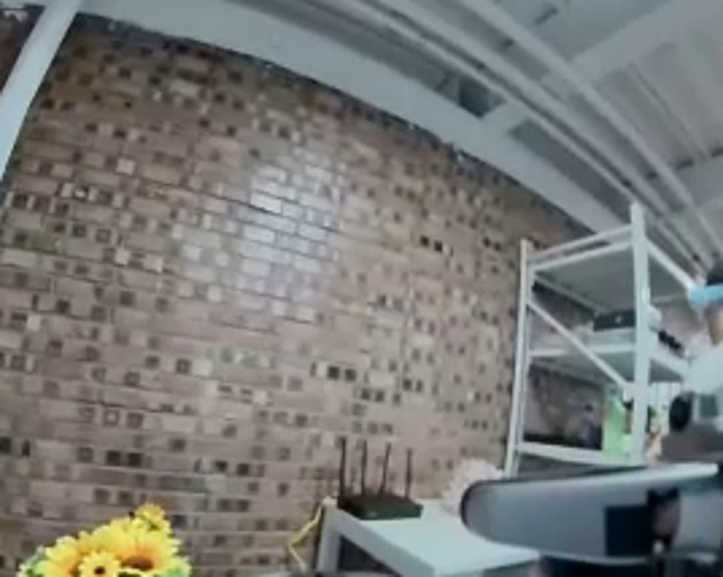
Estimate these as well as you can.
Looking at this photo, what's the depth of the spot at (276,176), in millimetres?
1400mm

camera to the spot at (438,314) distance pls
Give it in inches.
65.0in

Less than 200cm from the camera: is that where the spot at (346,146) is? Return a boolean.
True

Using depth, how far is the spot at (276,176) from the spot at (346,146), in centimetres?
33.8cm

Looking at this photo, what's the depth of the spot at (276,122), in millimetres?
1450mm

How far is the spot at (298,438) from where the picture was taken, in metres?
1.239m

